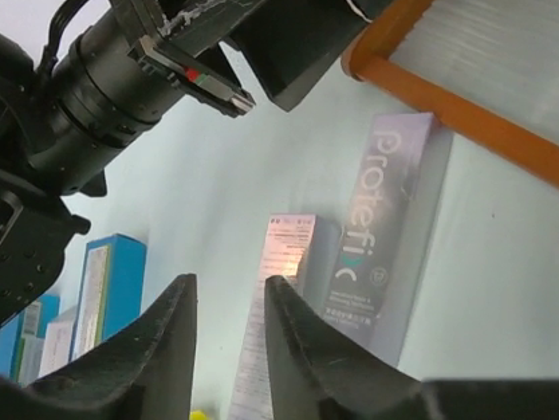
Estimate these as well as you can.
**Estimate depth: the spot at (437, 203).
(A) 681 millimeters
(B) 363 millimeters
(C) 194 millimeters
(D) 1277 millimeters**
(B)

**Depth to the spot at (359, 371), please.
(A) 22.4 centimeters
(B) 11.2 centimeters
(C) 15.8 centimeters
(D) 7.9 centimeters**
(D)

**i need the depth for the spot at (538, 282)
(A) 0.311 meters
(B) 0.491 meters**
(A)

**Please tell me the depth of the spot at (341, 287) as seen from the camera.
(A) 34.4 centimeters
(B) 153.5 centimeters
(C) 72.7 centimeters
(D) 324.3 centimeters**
(A)

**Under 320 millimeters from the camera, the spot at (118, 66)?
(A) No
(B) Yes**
(B)

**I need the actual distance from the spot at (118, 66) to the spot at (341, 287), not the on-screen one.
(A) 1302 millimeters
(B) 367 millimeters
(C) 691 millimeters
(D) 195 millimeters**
(D)

